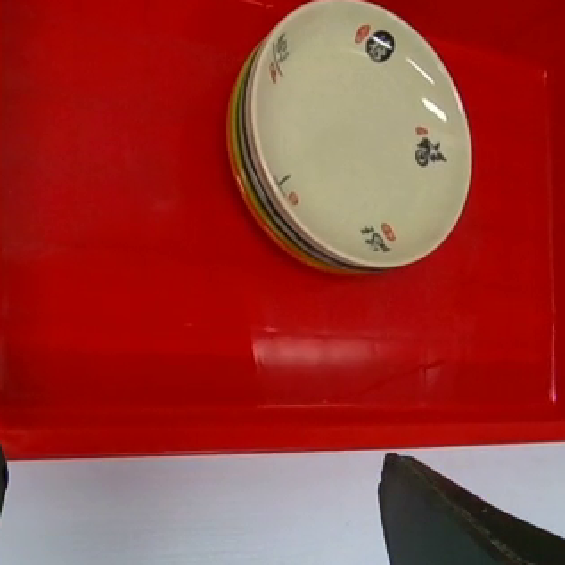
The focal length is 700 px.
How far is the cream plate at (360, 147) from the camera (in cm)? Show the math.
True size ≈ 15.3 cm
Edges: (297, 9), (421, 258)
Size in the image = √((421 - 297)² + (258 - 9)²) = 278 px
Depth = focal length × true size / size in the image = 700 × 15.3 / 278 = 38.5 cm
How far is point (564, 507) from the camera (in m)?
0.517
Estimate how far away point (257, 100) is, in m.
0.368
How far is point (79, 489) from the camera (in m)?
0.366
